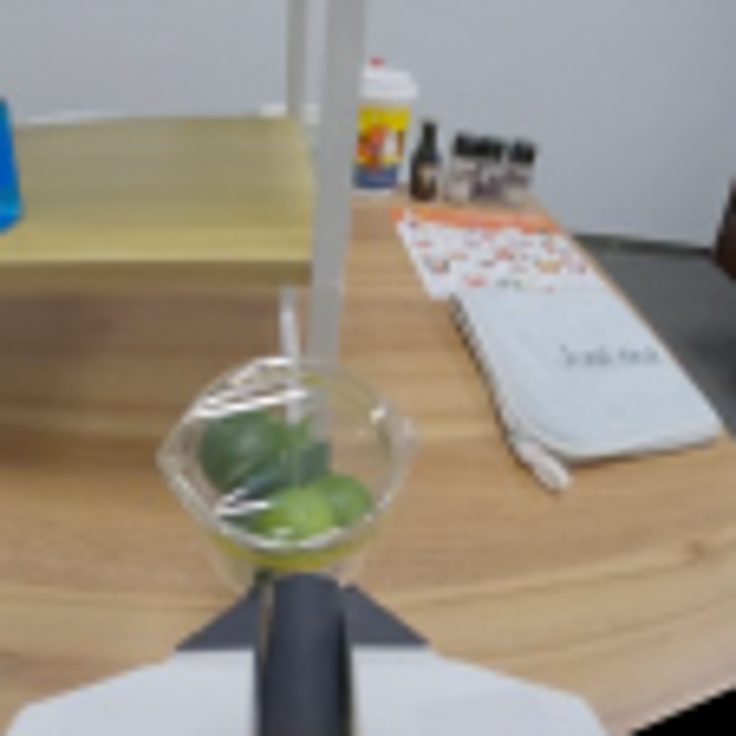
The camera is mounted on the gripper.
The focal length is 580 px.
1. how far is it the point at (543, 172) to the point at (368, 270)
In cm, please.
195.3cm
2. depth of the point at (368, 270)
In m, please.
0.516m
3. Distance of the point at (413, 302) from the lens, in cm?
48.0cm
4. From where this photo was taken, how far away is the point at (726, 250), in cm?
245.0cm
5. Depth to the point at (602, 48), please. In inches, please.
73.4in
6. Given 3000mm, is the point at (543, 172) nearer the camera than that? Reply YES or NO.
YES
